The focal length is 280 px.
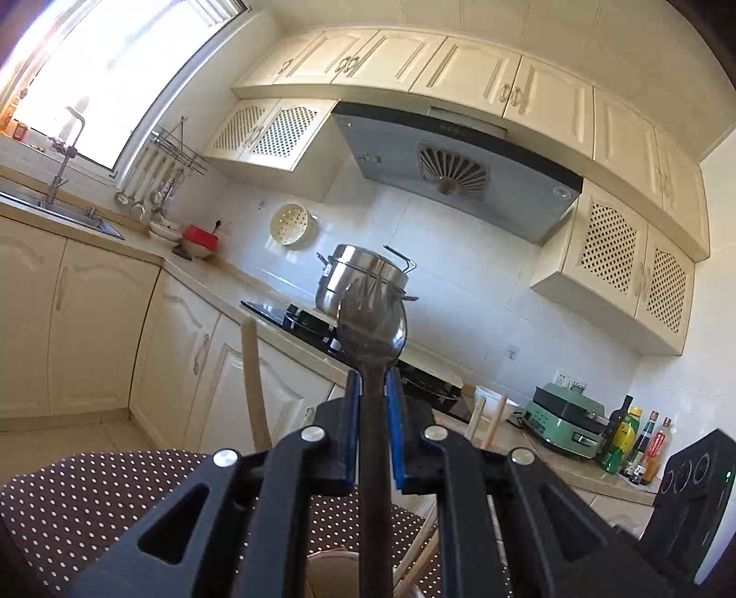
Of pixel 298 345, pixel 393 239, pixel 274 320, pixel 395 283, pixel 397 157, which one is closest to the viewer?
pixel 298 345

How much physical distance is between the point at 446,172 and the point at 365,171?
442mm

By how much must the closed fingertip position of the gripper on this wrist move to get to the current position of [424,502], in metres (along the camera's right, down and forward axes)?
(0.135, 0.443, 0.439)

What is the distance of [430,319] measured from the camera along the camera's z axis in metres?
1.179

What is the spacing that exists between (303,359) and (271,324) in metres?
0.166

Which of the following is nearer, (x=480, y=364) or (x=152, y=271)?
(x=152, y=271)

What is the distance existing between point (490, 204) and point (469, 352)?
61.8 cm

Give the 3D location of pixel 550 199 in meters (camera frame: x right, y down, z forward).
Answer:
(0.597, -0.359, 0.747)

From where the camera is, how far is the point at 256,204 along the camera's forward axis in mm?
1471

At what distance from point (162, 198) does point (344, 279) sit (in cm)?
120.5

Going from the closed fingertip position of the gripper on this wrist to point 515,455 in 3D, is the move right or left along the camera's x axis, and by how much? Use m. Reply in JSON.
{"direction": "right", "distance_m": 0.042}

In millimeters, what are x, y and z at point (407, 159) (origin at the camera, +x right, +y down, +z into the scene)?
(153, -603, 1032)

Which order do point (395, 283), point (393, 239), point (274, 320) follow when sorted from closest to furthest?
point (274, 320) → point (395, 283) → point (393, 239)

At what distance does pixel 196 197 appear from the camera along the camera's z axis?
4.509 feet

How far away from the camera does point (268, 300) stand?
3.615 ft

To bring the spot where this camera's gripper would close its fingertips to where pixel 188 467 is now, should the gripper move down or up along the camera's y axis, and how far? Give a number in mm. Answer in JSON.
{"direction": "down", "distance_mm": 139}

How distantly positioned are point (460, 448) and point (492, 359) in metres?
1.151

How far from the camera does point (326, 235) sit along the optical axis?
134.2 centimetres

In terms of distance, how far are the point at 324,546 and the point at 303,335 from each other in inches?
25.28

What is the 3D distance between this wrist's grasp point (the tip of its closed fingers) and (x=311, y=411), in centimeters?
59.4

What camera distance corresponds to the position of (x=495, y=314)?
111.6 cm

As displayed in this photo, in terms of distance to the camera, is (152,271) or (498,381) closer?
(152,271)

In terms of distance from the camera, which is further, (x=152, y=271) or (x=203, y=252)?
(x=203, y=252)

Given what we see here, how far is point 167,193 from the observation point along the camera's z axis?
1.176 metres

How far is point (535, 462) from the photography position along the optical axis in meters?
0.061

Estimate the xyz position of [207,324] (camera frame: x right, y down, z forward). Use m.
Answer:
(-0.501, 0.050, 0.769)

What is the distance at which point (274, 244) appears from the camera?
4.629ft
